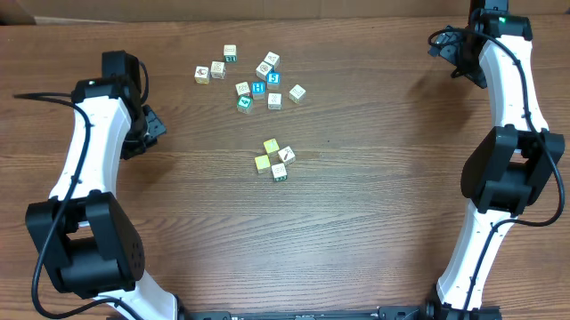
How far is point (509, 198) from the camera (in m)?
0.580
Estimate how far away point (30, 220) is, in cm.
43.3
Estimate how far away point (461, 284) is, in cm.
65.4
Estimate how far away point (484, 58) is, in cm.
64.8
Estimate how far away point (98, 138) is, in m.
0.515
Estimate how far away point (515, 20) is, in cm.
64.1
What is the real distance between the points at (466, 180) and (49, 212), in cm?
55.5
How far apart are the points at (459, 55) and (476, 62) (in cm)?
3.9
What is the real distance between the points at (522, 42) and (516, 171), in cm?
20.4
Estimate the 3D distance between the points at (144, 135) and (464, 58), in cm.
61.9
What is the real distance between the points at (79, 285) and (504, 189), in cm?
56.5
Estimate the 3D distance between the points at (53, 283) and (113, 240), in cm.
9.0
